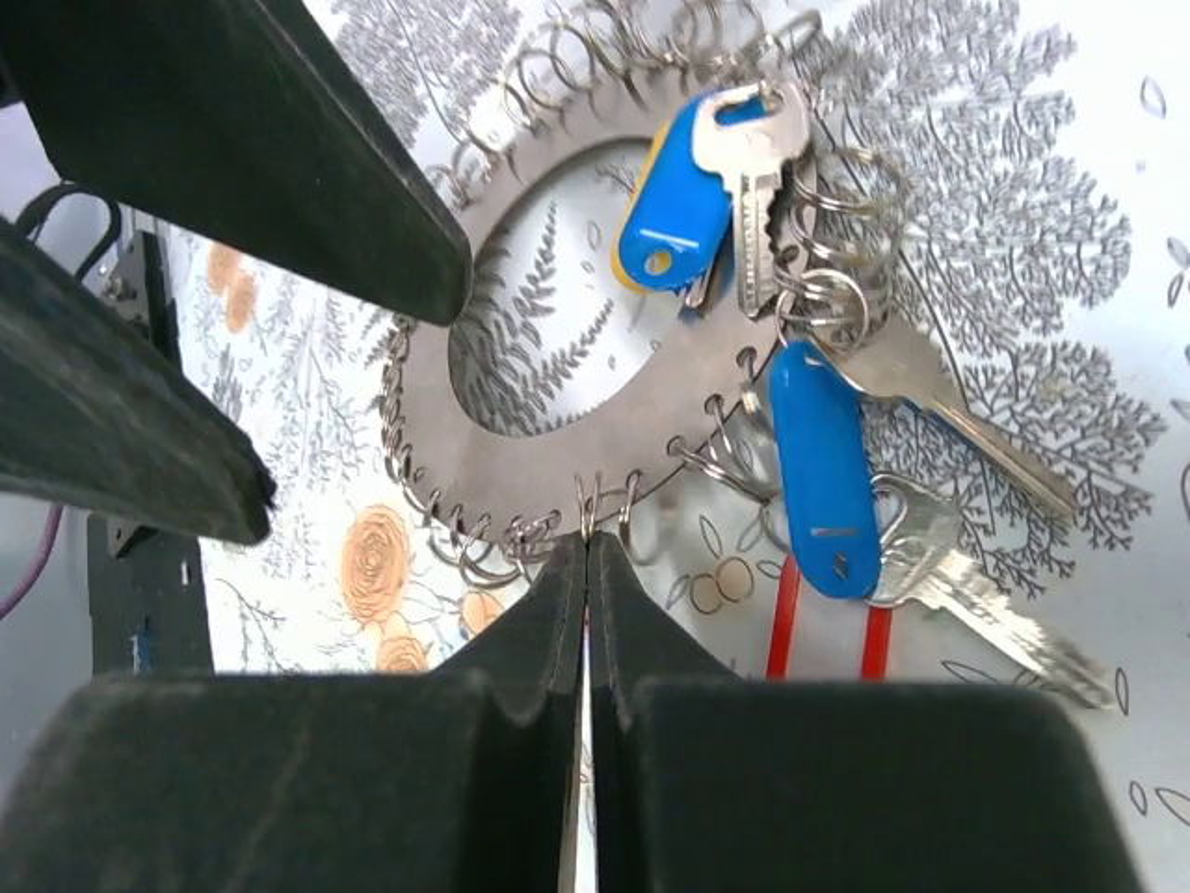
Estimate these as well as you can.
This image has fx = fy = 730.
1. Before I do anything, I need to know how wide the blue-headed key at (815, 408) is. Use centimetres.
About 1.6 cm across.
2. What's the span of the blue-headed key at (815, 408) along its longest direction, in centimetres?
About 4.7 cm.
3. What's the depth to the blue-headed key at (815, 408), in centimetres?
Around 13.4 cm.
